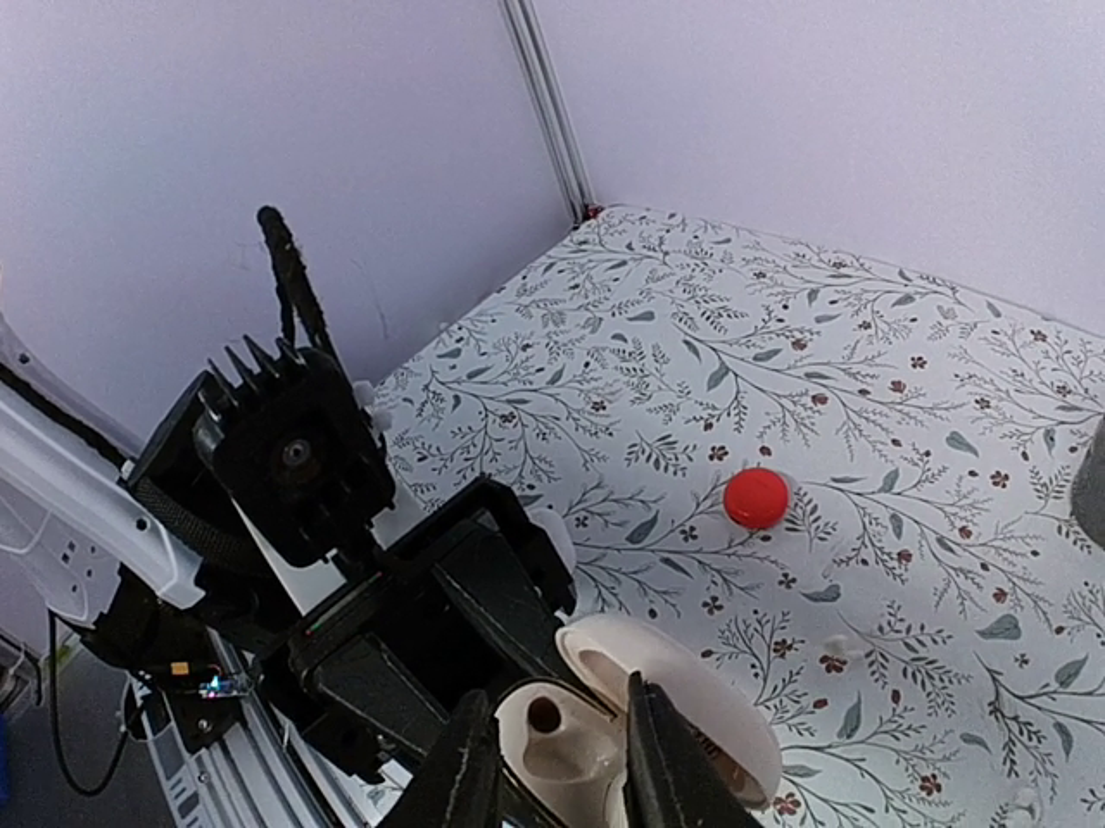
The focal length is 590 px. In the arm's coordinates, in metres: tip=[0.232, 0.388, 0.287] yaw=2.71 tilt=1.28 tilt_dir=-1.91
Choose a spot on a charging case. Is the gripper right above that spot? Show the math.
Charging case: pixel (561, 742)
Going straight down, the gripper lands at: (579, 727)
Error right in the image ≈ -0.004 m
Error up in the image ≈ -0.003 m
Image right, in the arm's axes = (cos(yaw), sin(yaw)) = (cos(2.71), sin(2.71)) = (-0.908, 0.418)
Image up, in the arm's axes = (-sin(yaw), cos(yaw)) = (-0.418, -0.908)
Move = error right × image right + error up × image up = -0.004 × (-0.908, 0.418) + (-0.003) × (-0.418, -0.908) = (0.005, 0.001) m
Goal = tip + move = (0.232, 0.388) + (0.005, 0.001) = (0.237, 0.389) m
Distance to move = √(0.005² + 0.001²) = 0.005 m
Lined up (within 0.02 m)? 0.005 < 0.02, so yes
